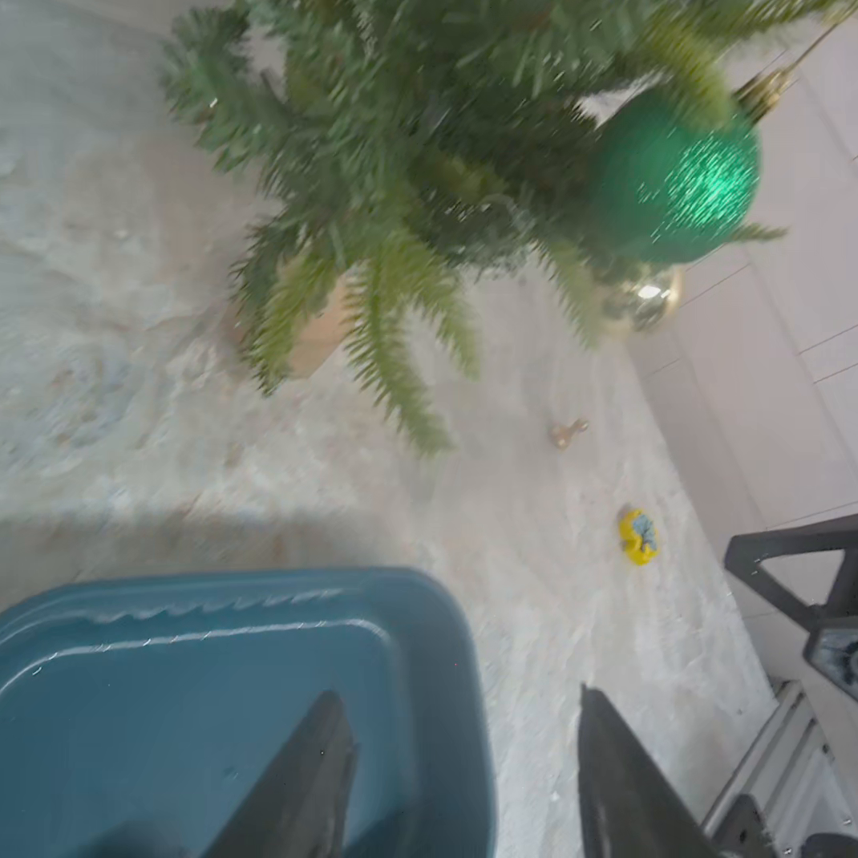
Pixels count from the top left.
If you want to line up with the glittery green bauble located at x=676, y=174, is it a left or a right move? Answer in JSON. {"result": "right"}
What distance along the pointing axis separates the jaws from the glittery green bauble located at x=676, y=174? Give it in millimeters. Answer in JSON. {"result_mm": 124}
